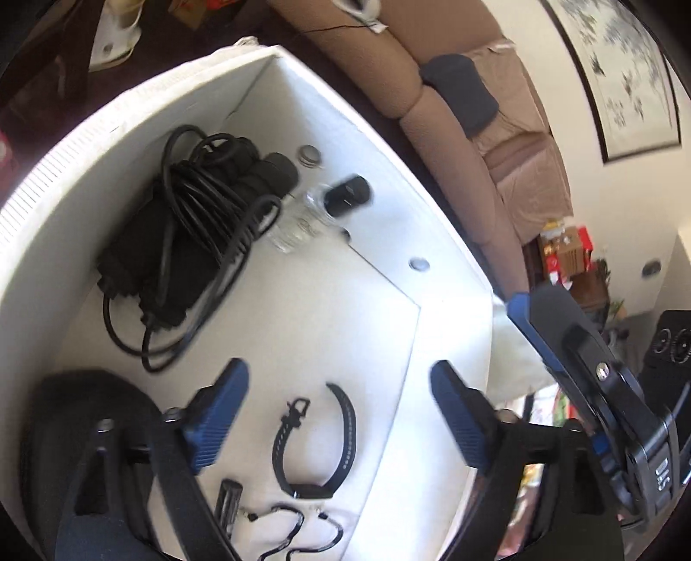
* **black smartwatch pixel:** (x=314, y=492)
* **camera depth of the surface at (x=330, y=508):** 18.2 cm
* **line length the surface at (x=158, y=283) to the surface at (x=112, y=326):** 5.4 cm
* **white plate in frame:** Nope
